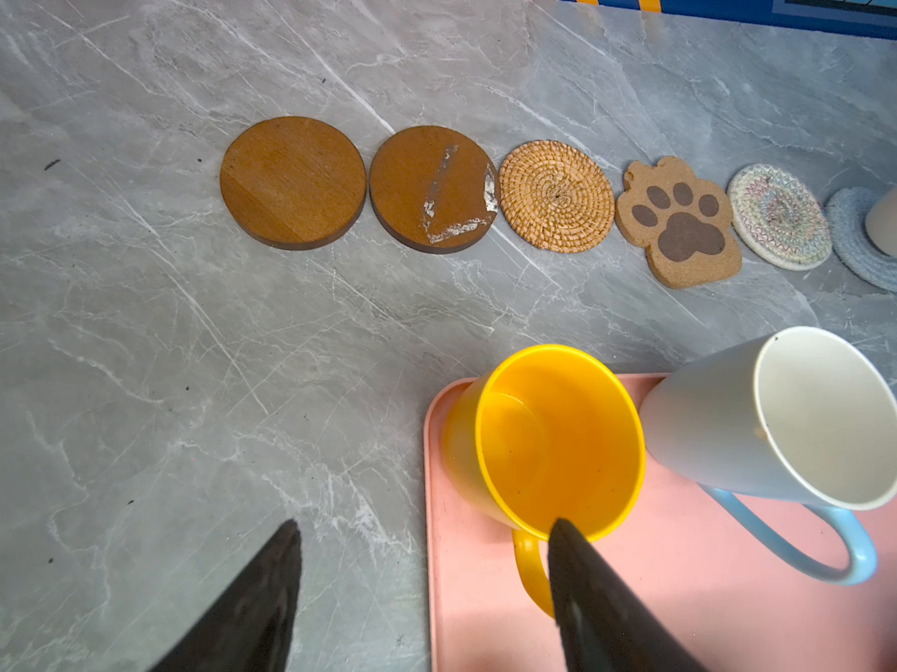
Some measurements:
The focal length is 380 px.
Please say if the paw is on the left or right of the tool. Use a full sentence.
To line up with the paw, the gripper must shift right.
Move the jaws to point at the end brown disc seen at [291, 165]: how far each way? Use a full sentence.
To aim the arm at the end brown disc seen at [291, 165], jog it 0.102 m left and 0.059 m up.
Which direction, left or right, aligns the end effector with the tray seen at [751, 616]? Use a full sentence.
The lateral correction needed for the tray is to the right.
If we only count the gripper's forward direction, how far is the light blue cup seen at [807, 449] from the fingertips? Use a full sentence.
Depth-wise, along the approach, the light blue cup seen at [807, 449] lies in front of the fingers by 0.104 m.
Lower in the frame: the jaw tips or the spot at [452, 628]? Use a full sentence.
The spot at [452, 628] is lower in the frame.
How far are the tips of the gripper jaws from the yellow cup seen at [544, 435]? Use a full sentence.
From the fingertips, the distance to the yellow cup seen at [544, 435] comes to 0.183 m.
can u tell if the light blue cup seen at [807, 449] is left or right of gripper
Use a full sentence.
Relative to the gripper, the light blue cup seen at [807, 449] is on the right.
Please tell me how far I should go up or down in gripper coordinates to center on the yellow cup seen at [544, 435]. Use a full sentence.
The TCP, moving up or down in the gripper's own frame to center on the yellow cup seen at [544, 435], needs to go 0.090 m down.
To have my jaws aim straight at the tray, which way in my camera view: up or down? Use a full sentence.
In the wrist camera frame, the gripper points at the tray by going down.
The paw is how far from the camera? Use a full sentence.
The camera is separated from the paw by 0.342 m.
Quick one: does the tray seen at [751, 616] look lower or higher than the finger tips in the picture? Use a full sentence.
The tray seen at [751, 616] is lower in the picture.
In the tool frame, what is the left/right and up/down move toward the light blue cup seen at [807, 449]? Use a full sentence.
To center the light blue cup seen at [807, 449] on the tool axis, the gripper moves 0.224 m right and 0.072 m down.
